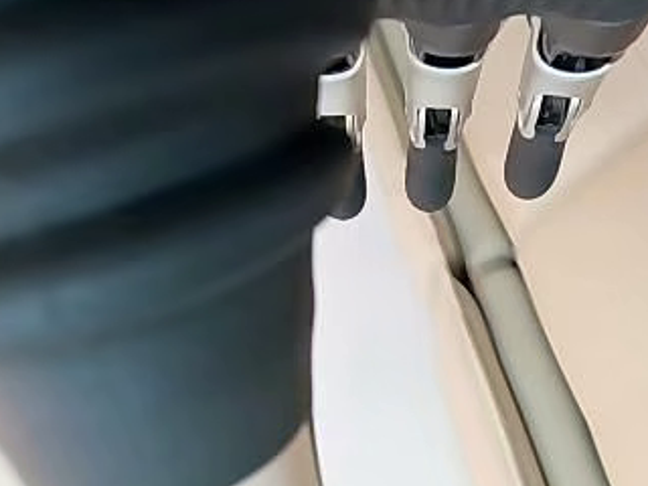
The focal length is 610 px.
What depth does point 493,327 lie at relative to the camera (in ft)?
2.197

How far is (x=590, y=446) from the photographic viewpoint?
22.24 inches

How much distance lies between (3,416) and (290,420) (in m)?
0.030

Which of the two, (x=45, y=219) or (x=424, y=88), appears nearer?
(x=45, y=219)

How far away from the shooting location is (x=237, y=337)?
0.219ft

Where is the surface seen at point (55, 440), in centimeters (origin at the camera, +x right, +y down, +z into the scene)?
(-2.7, 2.0, 6.5)

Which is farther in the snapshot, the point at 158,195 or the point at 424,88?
the point at 424,88

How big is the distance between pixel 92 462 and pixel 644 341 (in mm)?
544

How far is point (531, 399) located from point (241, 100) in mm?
620

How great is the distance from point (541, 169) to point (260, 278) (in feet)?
0.421

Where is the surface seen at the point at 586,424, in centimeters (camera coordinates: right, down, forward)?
(25.9, 18.0, 57.7)

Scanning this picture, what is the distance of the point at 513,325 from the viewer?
2.170 feet

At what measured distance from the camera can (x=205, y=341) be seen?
0.211ft

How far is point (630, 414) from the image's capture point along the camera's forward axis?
511 millimetres

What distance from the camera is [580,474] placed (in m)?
0.554

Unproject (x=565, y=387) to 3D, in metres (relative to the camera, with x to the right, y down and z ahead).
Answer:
(0.249, 0.150, 0.603)

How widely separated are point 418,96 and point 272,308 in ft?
0.348

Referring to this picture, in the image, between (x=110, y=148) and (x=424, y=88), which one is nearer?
(x=110, y=148)

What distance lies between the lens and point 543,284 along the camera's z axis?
64.4cm

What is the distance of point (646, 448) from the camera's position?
493 millimetres
